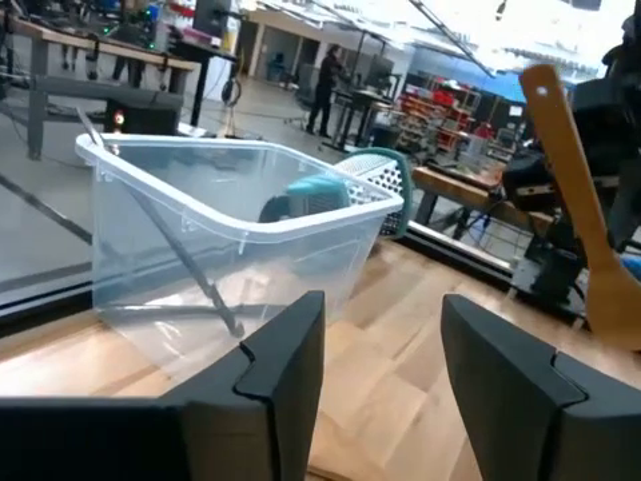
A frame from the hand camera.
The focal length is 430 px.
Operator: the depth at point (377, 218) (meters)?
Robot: Roughly 0.419 meters.
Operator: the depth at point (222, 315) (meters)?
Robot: Roughly 0.308 meters.
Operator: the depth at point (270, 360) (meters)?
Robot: Roughly 0.071 meters.
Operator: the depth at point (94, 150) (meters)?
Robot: Roughly 0.321 meters.
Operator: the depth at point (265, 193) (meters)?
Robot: Roughly 0.536 meters.
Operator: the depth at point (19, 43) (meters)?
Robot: Roughly 3.362 meters.
